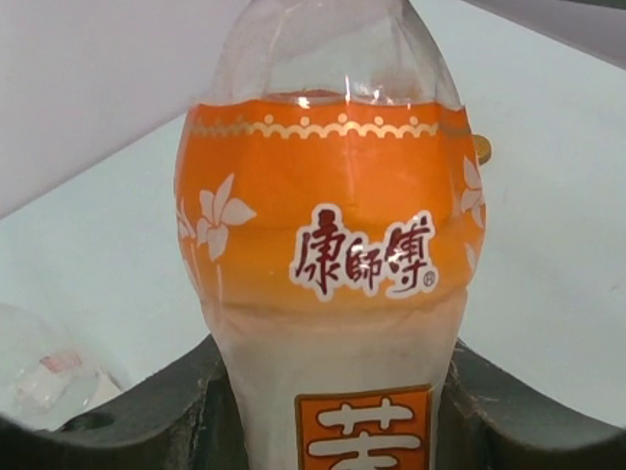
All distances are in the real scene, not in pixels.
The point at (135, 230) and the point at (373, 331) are 58.7 centimeters apart.
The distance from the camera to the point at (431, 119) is 8.8 centimeters.
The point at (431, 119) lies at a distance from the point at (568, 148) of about 56.6 centimeters.
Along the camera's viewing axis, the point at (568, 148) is 58.9 centimeters out.
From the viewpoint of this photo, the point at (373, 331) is 8.6 centimeters away.
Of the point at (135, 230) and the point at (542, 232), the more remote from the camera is the point at (135, 230).
